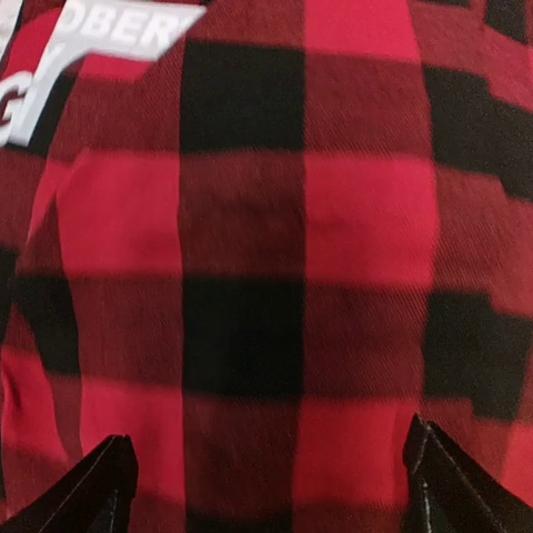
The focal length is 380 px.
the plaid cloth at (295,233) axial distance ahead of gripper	1.8 inches
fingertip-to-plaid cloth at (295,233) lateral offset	0.4 inches right
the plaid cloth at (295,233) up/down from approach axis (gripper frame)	1.8 inches up
